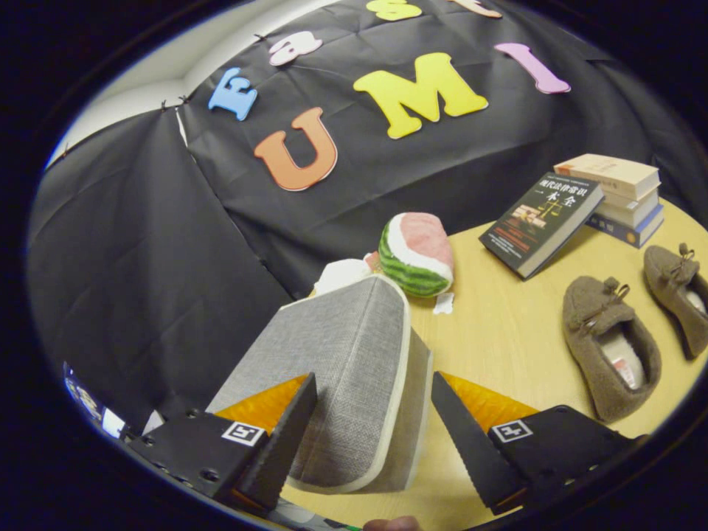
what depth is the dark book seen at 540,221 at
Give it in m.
0.345

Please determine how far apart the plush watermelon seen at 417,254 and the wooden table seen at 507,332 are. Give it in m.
0.218

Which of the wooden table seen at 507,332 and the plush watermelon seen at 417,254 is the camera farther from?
plush watermelon

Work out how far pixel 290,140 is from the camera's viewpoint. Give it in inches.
29.4

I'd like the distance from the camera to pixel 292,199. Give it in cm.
86.5

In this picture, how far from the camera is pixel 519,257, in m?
0.352

